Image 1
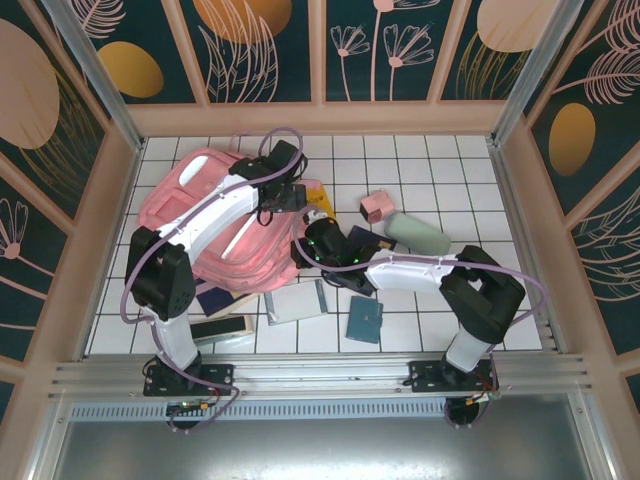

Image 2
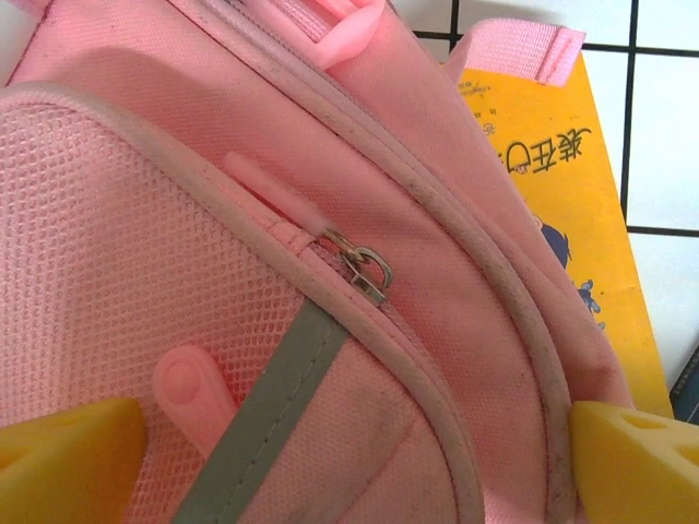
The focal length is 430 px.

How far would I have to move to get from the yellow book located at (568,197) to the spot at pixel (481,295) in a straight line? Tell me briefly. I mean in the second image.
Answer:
~0.164 metres
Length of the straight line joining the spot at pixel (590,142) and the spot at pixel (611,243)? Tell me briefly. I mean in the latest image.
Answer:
Estimated: 0.055 metres.
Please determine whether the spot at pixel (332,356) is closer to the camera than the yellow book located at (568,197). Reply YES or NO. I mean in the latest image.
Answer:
YES
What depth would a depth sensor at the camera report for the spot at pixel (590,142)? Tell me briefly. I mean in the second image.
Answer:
It's about 0.225 metres away.
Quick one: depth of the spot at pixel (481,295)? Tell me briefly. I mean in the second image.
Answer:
Its depth is about 0.093 metres.
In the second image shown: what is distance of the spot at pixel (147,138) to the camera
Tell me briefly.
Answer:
The spot at pixel (147,138) sits about 0.085 metres away.
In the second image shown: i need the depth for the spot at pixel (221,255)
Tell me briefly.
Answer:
It's 0.085 metres away.
